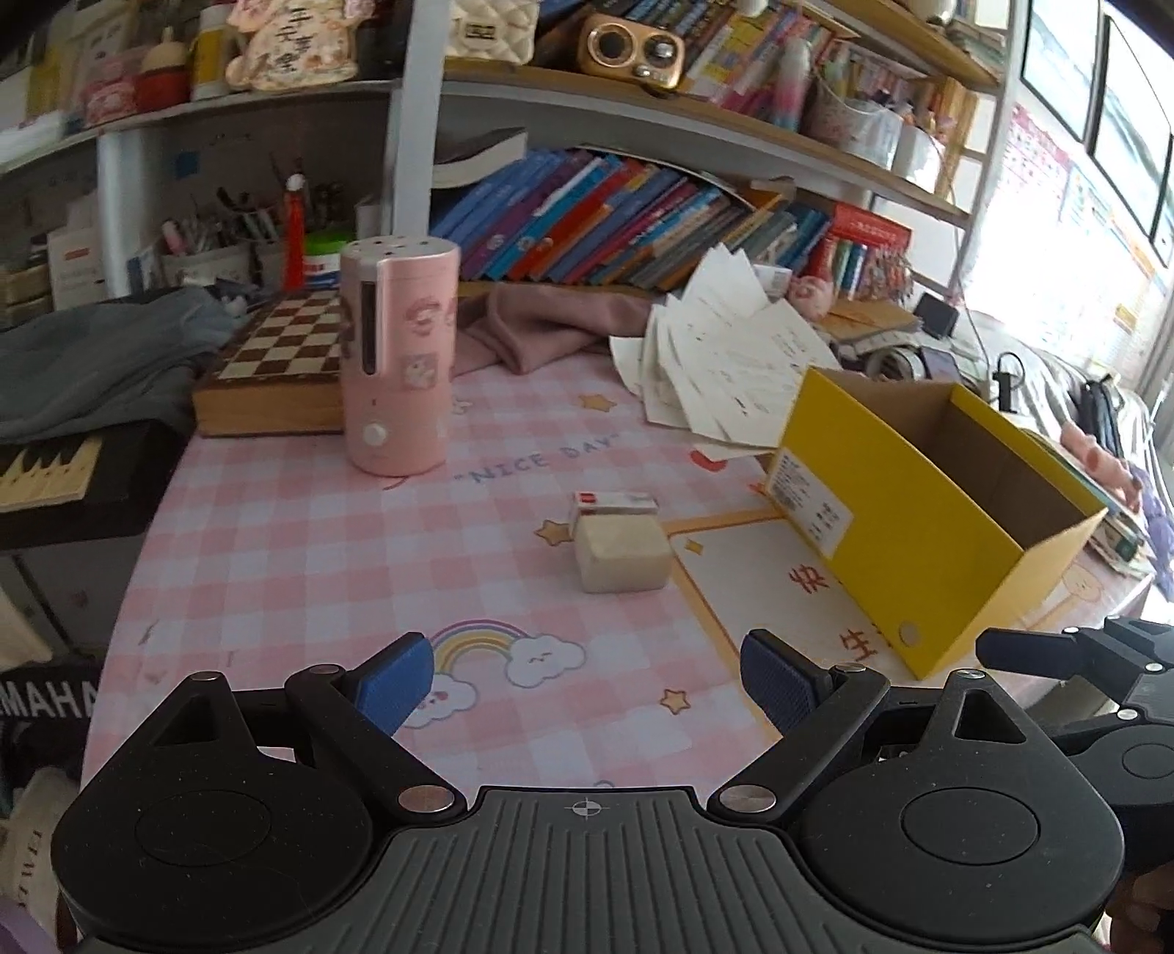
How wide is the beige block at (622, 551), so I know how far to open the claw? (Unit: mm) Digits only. 58
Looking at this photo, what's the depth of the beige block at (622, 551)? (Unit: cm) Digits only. 32.4
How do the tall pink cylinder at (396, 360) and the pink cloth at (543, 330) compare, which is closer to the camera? tall pink cylinder
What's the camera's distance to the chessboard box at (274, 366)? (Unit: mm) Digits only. 402
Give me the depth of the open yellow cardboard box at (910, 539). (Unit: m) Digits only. 0.311
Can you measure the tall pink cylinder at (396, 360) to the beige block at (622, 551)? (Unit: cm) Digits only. 19.0
